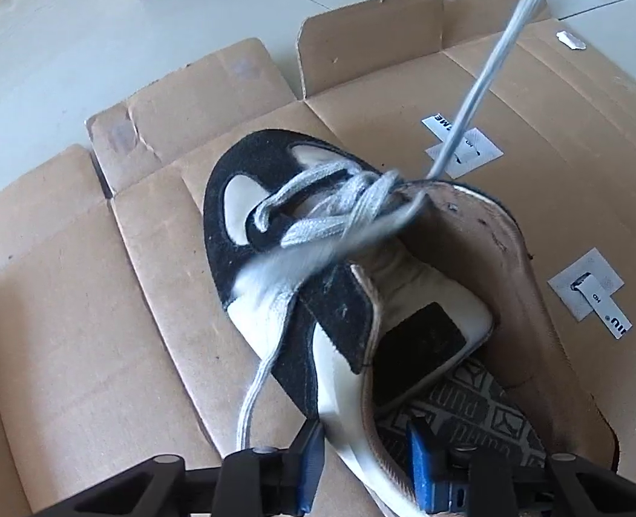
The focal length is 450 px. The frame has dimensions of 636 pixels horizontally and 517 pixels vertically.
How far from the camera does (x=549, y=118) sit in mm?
296

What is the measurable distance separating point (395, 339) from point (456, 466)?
0.071 m

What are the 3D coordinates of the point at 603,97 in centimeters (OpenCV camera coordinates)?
(23.3, -14.7, 30.9)

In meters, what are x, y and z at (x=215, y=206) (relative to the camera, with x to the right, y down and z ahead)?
(-0.051, -0.026, 0.220)

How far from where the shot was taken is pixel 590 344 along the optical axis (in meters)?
0.209

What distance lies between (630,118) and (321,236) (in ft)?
1.007

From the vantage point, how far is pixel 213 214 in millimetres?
219

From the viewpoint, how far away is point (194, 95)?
302 millimetres

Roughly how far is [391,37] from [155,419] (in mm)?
300

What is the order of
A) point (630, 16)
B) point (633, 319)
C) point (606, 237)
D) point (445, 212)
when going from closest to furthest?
1. point (445, 212)
2. point (633, 319)
3. point (606, 237)
4. point (630, 16)

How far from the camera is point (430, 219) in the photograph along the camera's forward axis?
0.162 metres

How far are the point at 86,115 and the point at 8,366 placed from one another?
8.95 inches

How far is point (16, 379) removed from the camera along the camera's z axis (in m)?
0.229

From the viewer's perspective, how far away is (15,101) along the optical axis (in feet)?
1.294

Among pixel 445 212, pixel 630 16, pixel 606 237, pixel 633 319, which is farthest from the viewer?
pixel 630 16

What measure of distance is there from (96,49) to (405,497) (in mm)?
503

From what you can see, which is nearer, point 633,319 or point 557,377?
point 557,377

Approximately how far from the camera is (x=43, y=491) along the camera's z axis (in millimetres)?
195

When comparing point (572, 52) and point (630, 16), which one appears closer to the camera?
point (572, 52)

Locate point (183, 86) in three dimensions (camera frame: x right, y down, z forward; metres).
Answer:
(-0.098, -0.126, 0.300)

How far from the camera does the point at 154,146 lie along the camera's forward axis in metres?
0.296

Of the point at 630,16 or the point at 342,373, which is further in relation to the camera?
the point at 630,16

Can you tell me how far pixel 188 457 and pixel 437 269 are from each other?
0.149m
